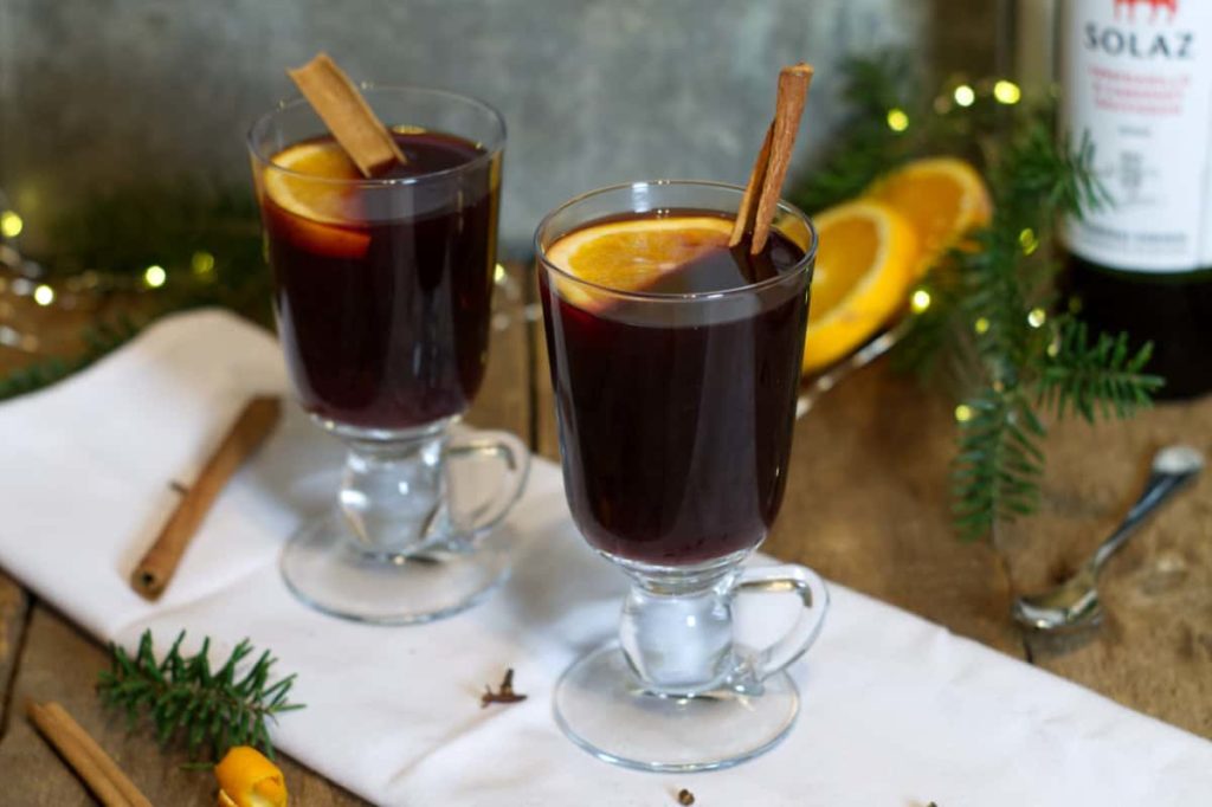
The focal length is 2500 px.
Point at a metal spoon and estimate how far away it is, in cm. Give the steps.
Position in the image: (1082, 585)
Opposite edges: (1039, 627), (1194, 449)
Size in pixels = √((1194 - 1039)² + (627 - 449)²) = 236 px
Physical size ≈ 7.0 cm
Depth = focal length · physical size / size in pixels = 2500 · 7.0 / 236 = 74.2 cm
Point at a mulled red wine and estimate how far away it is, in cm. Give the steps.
Position in the image: (676, 393)
Opposite edges: (669, 565), (684, 211)
Size in pixels = √((684 - 669)² + (565 - 211)²) = 354 px
Physical size ≈ 9.2 cm
Depth = focal length · physical size / size in pixels = 2500 · 9.2 / 354 = 65.0 cm
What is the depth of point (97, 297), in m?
0.957
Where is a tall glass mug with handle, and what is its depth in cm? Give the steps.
Position in the image: (676, 463)
Opposite edges: (666, 182), (691, 768)
Size in pixels = √((691 - 666)² + (768 - 182)²) = 587 px
Physical size ≈ 15.6 cm
Depth = focal length · physical size / size in pixels = 2500 · 15.6 / 587 = 66.4 cm
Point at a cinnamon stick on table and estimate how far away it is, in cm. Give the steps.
Position in the image: (204, 495)
Opposite edges: (139, 592), (271, 398)
Size in pixels = √((271 - 139)² + (592 - 398)²) = 235 px
Physical size ≈ 7.5 cm
Depth = focal length · physical size / size in pixels = 2500 · 7.5 / 235 = 79.8 cm
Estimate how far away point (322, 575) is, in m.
0.763
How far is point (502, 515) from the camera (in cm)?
77.9
